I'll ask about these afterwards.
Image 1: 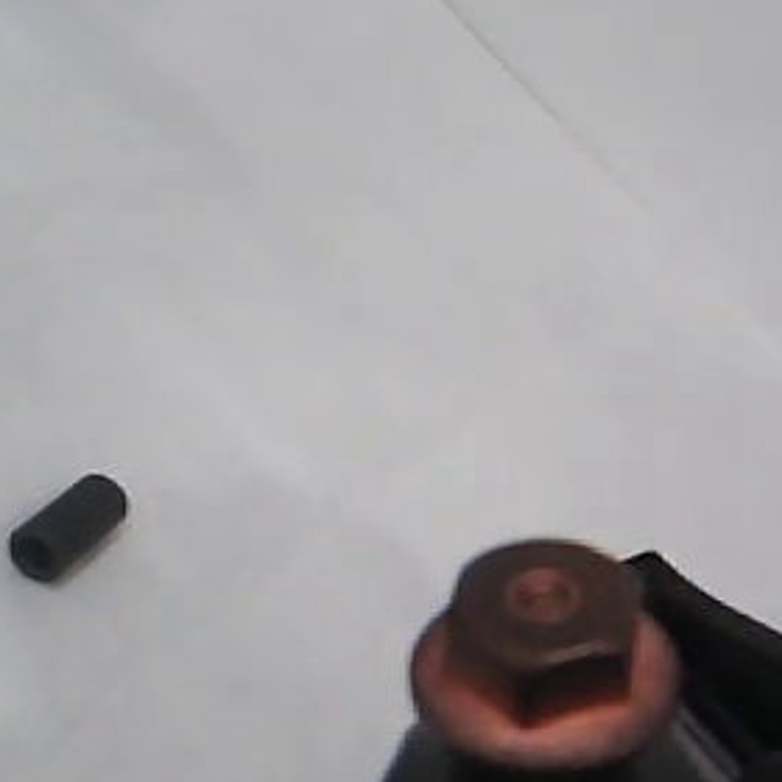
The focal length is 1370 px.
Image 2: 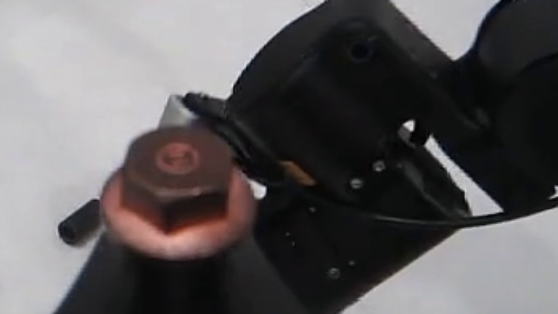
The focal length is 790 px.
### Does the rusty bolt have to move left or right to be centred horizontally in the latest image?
right

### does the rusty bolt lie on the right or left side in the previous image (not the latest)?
right

